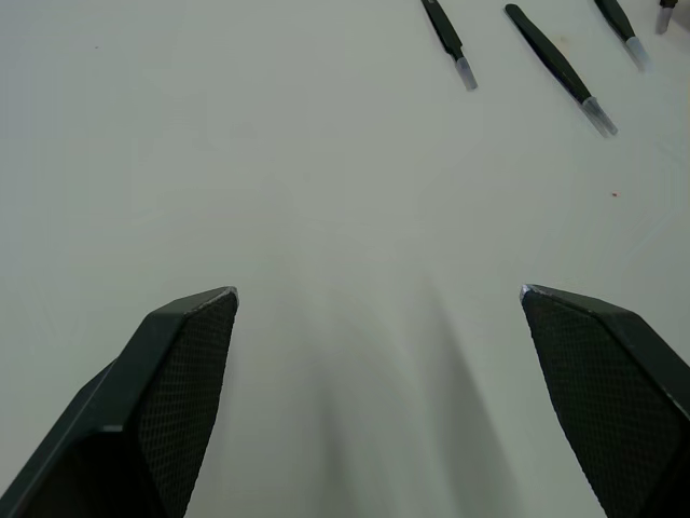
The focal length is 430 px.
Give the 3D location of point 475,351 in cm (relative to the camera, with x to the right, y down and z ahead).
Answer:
(4.2, 3.0, 13.7)

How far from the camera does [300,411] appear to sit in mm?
125

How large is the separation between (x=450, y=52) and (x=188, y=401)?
219 millimetres

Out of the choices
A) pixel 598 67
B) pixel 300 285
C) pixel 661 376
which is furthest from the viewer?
pixel 598 67

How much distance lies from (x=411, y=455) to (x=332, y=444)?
23 mm

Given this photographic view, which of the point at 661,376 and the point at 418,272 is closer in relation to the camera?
the point at 661,376

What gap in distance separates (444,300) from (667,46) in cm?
20.5

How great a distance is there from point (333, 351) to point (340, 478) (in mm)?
37

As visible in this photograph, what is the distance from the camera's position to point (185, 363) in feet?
0.230

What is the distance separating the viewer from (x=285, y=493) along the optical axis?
0.368ft

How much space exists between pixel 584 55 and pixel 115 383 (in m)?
0.260

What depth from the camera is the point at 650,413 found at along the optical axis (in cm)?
6.0

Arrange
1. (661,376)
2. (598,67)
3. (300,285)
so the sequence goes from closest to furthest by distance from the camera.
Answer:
(661,376)
(300,285)
(598,67)

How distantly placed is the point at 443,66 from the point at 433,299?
0.135 m

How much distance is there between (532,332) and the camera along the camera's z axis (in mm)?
99

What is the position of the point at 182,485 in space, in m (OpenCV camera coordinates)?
(-0.026, 0.037, 0.068)

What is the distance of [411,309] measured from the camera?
14.5 centimetres

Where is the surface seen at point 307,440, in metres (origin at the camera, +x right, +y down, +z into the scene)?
(-0.011, 0.052, 0.121)

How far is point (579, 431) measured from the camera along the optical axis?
0.078 meters

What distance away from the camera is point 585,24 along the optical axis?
0.238m

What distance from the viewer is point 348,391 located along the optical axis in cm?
13.0

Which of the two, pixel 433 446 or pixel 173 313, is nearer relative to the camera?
pixel 173 313

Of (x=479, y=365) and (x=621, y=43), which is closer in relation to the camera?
(x=479, y=365)
